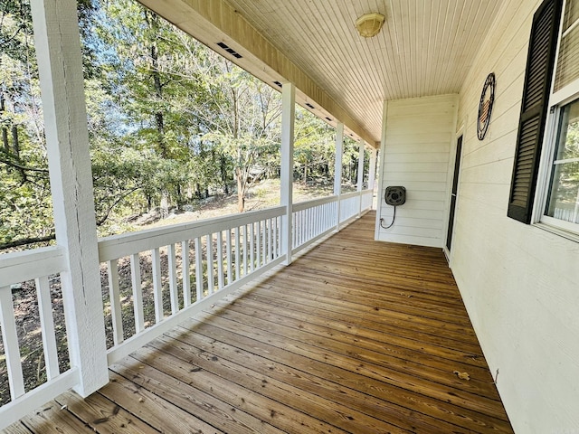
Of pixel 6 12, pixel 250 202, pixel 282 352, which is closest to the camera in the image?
pixel 282 352

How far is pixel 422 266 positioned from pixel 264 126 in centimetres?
589

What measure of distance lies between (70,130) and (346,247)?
4.17 m

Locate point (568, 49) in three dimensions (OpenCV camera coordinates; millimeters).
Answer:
(1247, -750, 1147)

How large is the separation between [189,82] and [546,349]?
7.65 m

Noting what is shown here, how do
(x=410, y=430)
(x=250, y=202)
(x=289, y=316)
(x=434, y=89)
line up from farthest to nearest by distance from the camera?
(x=250, y=202), (x=434, y=89), (x=289, y=316), (x=410, y=430)

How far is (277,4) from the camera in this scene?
2.13 meters

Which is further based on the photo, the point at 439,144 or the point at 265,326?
the point at 439,144

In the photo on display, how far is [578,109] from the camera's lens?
106cm

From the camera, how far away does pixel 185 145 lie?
6734 mm

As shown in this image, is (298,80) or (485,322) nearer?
(485,322)

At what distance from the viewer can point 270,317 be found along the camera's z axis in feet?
7.63

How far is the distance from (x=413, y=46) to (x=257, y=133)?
5560mm

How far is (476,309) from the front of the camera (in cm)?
214

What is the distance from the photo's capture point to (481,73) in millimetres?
2752

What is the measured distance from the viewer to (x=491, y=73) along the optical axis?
2.30 meters

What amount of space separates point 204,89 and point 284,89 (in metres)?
4.45

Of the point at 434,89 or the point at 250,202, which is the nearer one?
the point at 434,89

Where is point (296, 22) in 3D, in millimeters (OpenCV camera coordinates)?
(62, -1794, 2363)

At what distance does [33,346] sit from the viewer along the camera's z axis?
9.80 feet

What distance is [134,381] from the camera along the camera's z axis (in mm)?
1586

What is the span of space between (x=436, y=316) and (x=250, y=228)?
2084 mm

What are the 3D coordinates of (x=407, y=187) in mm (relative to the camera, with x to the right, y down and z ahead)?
(2227, -555, 4844)
